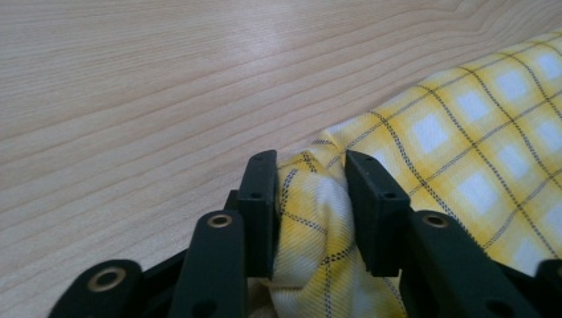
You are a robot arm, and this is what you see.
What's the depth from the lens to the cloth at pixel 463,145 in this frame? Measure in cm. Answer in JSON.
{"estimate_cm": 11.9}
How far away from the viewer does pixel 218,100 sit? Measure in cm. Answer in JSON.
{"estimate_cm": 13.6}
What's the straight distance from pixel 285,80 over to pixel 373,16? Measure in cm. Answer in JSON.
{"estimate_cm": 9.5}
